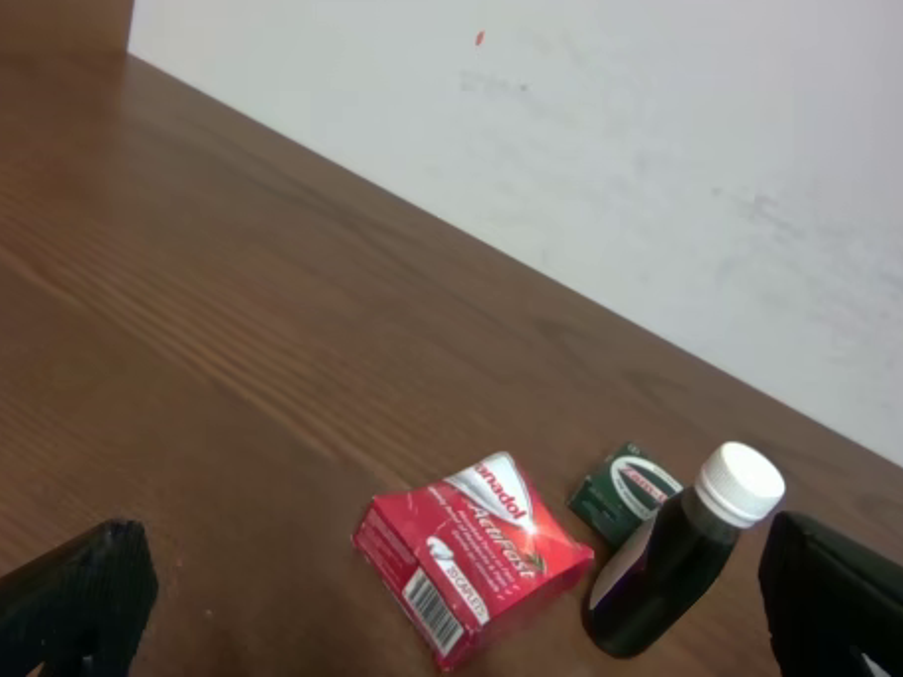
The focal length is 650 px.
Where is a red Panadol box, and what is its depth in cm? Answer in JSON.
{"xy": [462, 539], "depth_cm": 27.2}
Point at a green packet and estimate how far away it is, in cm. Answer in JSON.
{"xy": [628, 487], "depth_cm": 36.3}
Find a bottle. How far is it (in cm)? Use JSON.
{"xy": [664, 567], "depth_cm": 27.4}
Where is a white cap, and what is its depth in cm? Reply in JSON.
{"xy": [739, 480], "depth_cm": 25.7}
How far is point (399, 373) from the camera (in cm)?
41.7
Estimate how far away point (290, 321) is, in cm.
41.7
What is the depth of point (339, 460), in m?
0.335
